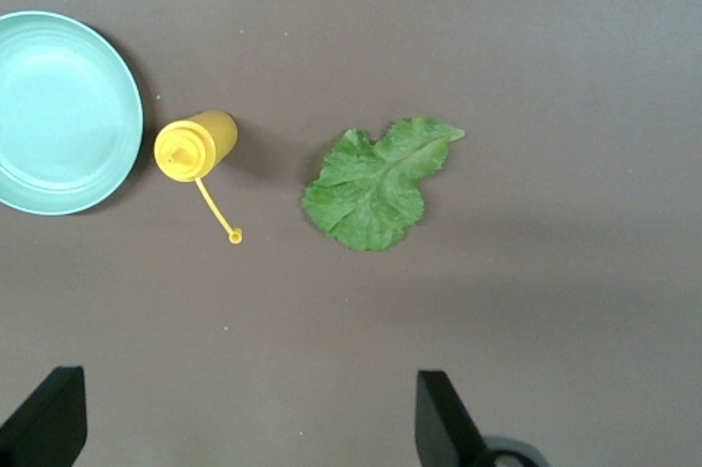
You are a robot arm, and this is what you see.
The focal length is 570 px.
A cursor meant for the green lettuce leaf was placed on the yellow squeeze bottle at (191,146) by mistake. Which direction, as seen in this photo, corrects it: right or left?
Right.
Someone told to hand over the right one of the green lettuce leaf and the yellow squeeze bottle at (191,146), as seen in this photo, gives the green lettuce leaf. Was that wrong?
No.
